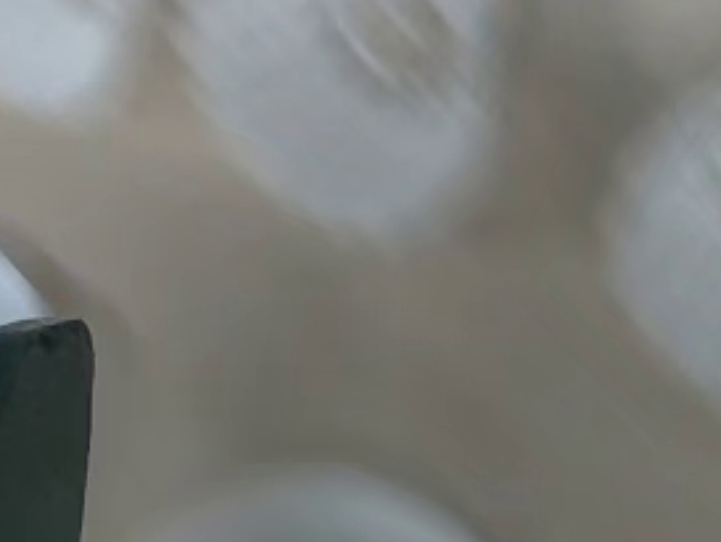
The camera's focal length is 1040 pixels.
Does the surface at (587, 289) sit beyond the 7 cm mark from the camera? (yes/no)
yes
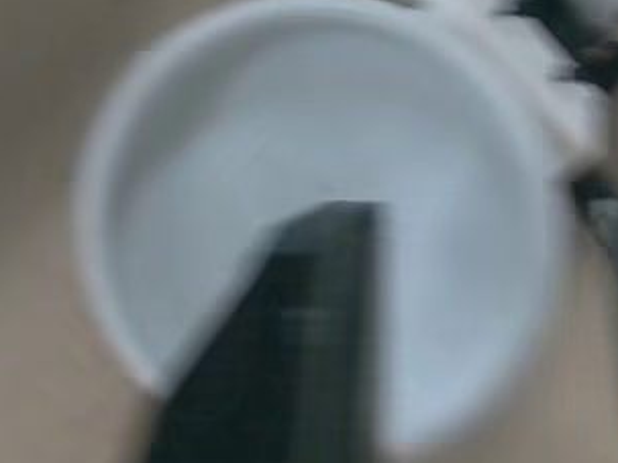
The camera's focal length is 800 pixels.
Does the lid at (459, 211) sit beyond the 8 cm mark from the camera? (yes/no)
yes
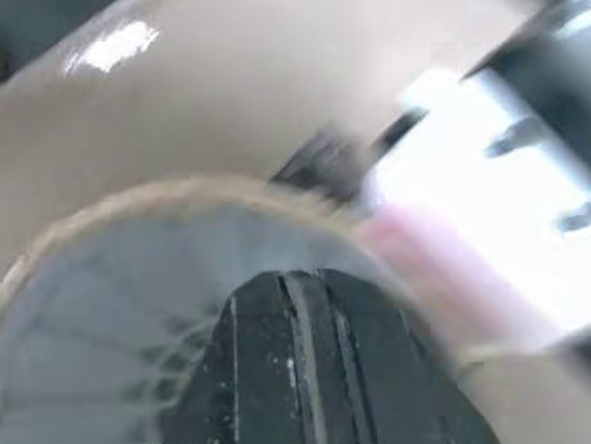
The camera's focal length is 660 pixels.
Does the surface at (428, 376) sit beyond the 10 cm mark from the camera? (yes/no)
no
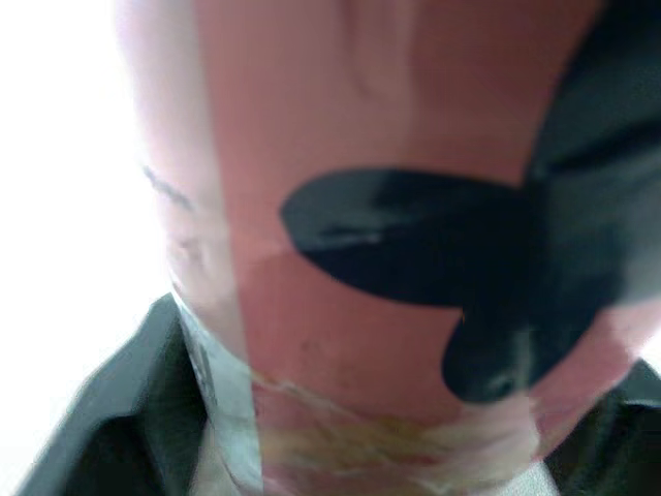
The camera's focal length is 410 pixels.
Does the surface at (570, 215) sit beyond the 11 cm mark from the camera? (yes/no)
no
